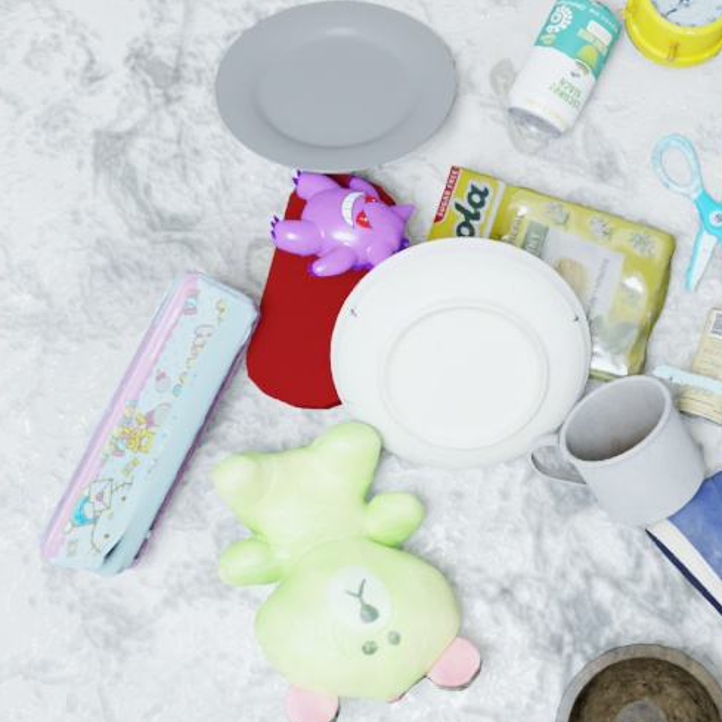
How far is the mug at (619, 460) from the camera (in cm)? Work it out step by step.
Edge pixels: (576, 403), (689, 502)
Real size across the view ≈ 10.4 cm
Size in pixels = √((689 - 576)² + (502 - 403)²) = 150 px
Focal length ≈ 1350 px
Depth = focal length × real size / size in pixels = 1350 × 10.4 / 150 = 93.6 cm
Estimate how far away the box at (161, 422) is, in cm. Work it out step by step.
Edge pixels: (225, 284), (77, 570)
Real size across the view ≈ 22.3 cm
Size in pixels = √((225 - 77)² + (570 - 284)²) = 322 px
Depth = focal length × real size / size in pixels = 1350 × 22.3 / 322 = 93.5 cm
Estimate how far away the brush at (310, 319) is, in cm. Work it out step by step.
Edge pixels: (313, 258), (277, 399)
Real size across the view ≈ 10.8 cm
Size in pixels = √((313 - 277)² + (399 - 258)²) = 146 px
Depth = focal length × real size / size in pixels = 1350 × 10.8 / 146 = 99.9 cm
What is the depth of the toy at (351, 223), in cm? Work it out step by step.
Edge pixels: (271, 224), (406, 223)
Real size across the view ≈ 9.5 cm
Size in pixels = √((406 - 271)² + (224 - 223)²) = 135 px
Depth = focal length × real size / size in pixels = 1350 × 9.5 / 135 = 95.0 cm
